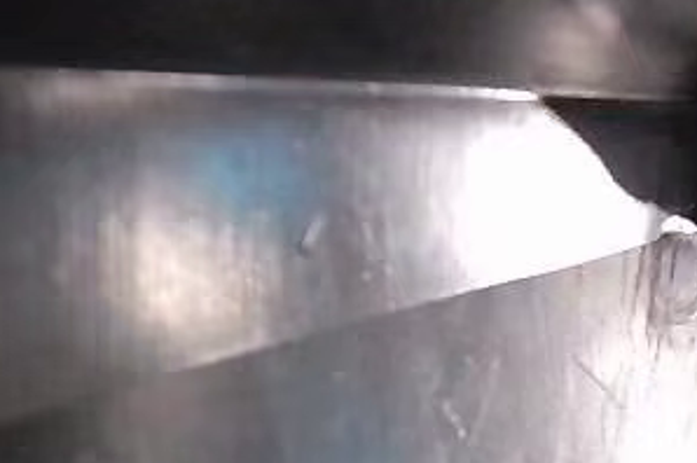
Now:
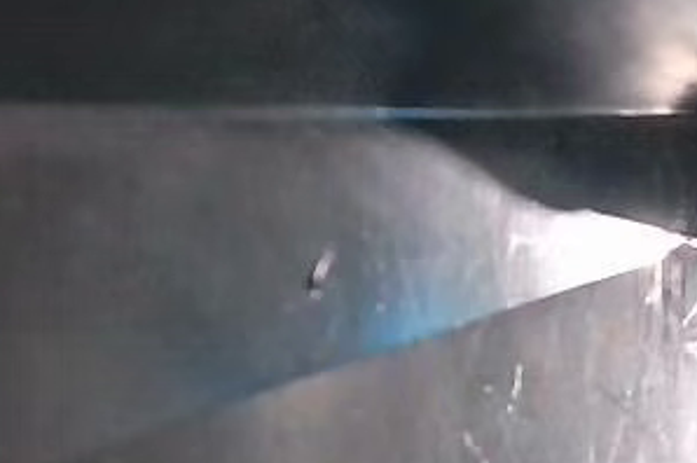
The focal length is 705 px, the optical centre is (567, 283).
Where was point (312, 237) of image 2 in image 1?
moved
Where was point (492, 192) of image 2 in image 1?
moved
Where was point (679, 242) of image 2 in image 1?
moved
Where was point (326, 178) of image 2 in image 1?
moved
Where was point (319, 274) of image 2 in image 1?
moved
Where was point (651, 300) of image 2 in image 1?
moved
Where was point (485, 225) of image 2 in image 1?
moved
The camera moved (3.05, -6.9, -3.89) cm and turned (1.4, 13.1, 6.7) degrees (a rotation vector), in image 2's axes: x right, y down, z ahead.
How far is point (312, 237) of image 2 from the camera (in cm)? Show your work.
Same point in image 1: it moved, so can't triangulate
Depth ~ 6.6 cm
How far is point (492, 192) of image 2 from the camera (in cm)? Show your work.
Same point in image 1: it moved, so can't triangulate
Depth ~ 8.1 cm
